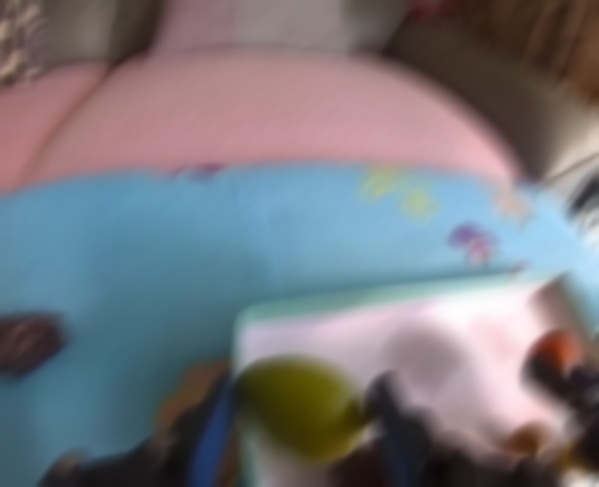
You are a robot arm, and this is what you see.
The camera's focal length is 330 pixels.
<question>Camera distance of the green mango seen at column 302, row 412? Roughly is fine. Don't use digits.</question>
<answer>Ten centimetres.</answer>
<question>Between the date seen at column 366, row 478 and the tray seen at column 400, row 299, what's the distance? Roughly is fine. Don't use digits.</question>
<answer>Ten centimetres.</answer>
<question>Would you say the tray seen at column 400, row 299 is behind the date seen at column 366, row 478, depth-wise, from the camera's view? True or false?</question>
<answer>True.</answer>
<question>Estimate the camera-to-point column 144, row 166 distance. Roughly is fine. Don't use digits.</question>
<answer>Thirty centimetres.</answer>
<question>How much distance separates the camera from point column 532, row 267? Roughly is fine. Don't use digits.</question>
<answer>Twenty-seven centimetres.</answer>
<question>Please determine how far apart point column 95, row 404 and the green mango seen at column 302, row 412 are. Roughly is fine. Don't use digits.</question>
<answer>Twelve centimetres.</answer>
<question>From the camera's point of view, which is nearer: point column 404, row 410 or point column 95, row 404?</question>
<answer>Point column 404, row 410.</answer>
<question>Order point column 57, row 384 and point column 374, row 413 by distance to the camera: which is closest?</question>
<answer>Point column 374, row 413.</answer>
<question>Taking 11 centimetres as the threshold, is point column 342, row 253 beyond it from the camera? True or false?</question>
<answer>True.</answer>
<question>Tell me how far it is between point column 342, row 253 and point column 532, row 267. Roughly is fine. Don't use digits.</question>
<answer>Twenty-one centimetres.</answer>
